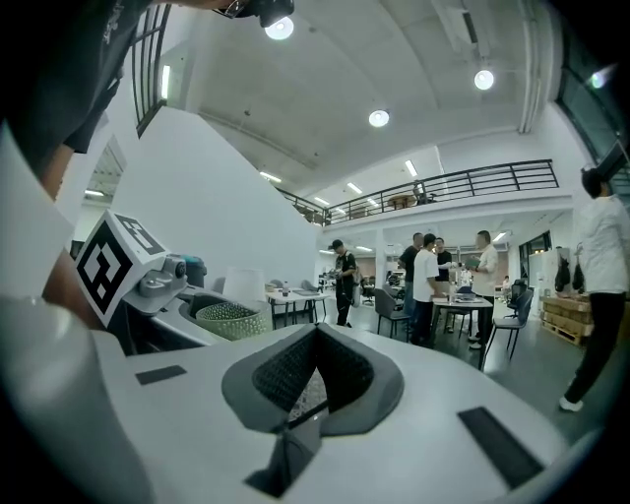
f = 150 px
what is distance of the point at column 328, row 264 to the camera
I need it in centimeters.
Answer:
roughly 832.7 cm
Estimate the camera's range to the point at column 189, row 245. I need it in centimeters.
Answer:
roughly 166.9 cm
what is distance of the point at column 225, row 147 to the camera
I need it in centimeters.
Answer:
roughly 206.6 cm
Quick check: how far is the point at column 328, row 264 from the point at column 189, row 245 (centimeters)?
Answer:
roughly 712.7 cm
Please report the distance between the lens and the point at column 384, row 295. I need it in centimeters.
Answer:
roughly 191.0 cm
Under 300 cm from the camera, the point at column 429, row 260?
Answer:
yes
